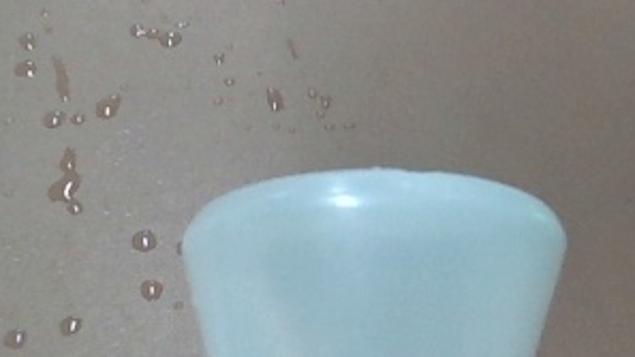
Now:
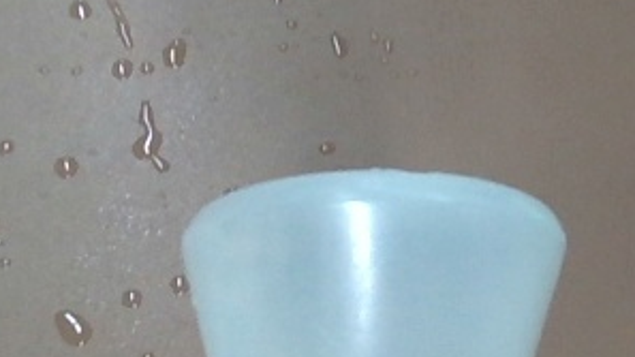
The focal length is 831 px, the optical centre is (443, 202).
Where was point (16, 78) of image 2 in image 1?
out of view
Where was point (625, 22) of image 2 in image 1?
[581, 81]
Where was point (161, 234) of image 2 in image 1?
[60, 274]
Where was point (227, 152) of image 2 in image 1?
[144, 197]
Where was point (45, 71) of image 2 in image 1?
out of view
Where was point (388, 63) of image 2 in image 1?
[323, 116]
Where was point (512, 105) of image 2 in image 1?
[454, 158]
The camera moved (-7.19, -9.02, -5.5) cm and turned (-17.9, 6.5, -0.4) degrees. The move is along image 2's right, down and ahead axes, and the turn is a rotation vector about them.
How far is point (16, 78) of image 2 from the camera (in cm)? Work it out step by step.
Same point in image 1: out of view, so can't triangulate
Estimated depth ≈ 37.7 cm
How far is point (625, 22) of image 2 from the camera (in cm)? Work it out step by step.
Same point in image 1: (581, 81)
Lens distortion: small
Without the rotation = (581, 81) rotated by (17.9, -6.5, 0.4) degrees = (496, -202)
Shift in y = -202 − 22 = -224 px
Pixels from centre = -202 − 202 = -404 px
Depth = (focal length × move down − pixels from centre × move ahead) ÷ shift = (831 × (-9.02) − (-404) × (-5.5)) ÷ (-224) = (-7495.62 − 2222) ÷ (-224) = -9717.62 ÷ (-224) = 43.4 cm
